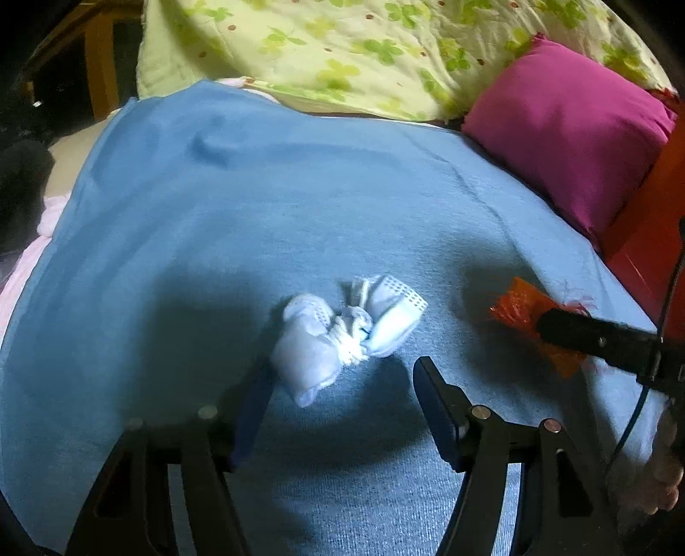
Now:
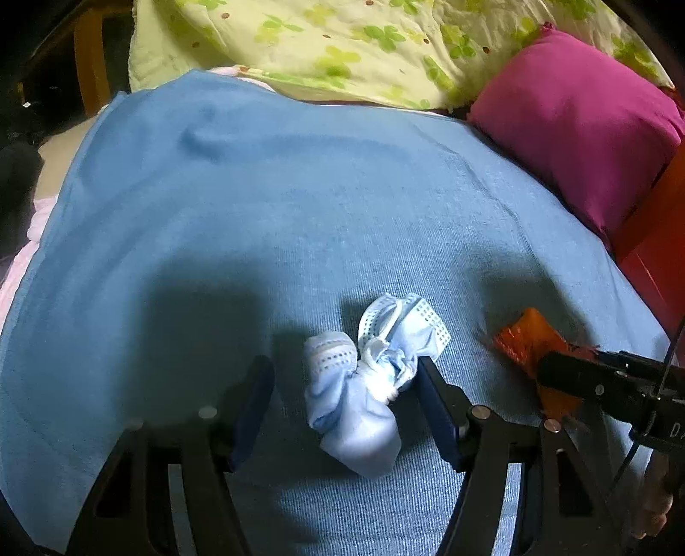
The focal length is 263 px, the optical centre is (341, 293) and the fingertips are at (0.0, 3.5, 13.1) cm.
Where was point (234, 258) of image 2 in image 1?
[240, 248]
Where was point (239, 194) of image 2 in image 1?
[244, 195]
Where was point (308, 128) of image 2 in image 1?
[309, 138]
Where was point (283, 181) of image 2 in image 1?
[285, 184]
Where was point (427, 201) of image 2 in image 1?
[415, 203]
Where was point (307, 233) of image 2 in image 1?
[306, 228]
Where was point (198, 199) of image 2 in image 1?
[207, 198]
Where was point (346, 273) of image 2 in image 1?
[342, 262]
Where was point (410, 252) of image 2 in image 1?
[400, 247]
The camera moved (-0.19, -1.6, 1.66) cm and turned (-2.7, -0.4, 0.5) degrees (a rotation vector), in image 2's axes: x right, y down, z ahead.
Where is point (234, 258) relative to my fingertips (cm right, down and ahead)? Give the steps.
Same point in image 1: (240, 248)
Lens distortion: small
Corrected for the turn = (240, 248) rotated by (2.7, 0.4, -0.5) degrees = (241, 236)
Disparity in y = 236 − 258 = -22 px
Pixels from centre = 236 − 293 = -57 px
Depth = (focal length × move down − pixels from centre × move ahead) / disparity = (263 × (-1.6) − (-57) × 1.66) / (-22) = (-420.8 − (-94.62)) / (-22) = -326.18 / (-22) = 14.8 cm
Right of the camera ≈ -6.5 cm
Down from the camera ≈ -2.1 cm
Offset = (right, down, depth) − fingertips = (-6.5, -2.1, 14.8) − (0.0, 3.5, 13.1) = (-6.5, -5.6, 1.7) cm
If I closed now, would that point be between the fingertips? no
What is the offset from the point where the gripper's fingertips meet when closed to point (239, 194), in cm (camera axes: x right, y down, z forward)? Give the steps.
Same point in image 1: (244, 195)
Lens distortion: noticeable, but triangulation still works here
Corrected for the turn = (244, 195) rotated by (2.7, 0.4, -0.5) degrees = (243, 182)
Disparity in y = 182 − 194 = -12 px
Pixels from centre = 182 − 293 = -111 px
Depth = (focal length × move down − pixels from centre × move ahead) / disparity = (263 × (-1.6) − (-111) × 1.66) / (-12) = (-420.8 − (-184.26)) / (-12) = -236.54 / (-12) = 19.7 cm
Right of the camera ≈ -8.6 cm
Down from the camera ≈ -8.3 cm
Offset = (right, down, depth) − fingertips = (-8.6, -8.3, 19.7) − (0.0, 3.5, 13.1) = (-8.6, -11.8, 6.6) cm
If I closed now, would that point be between the fingertips? no
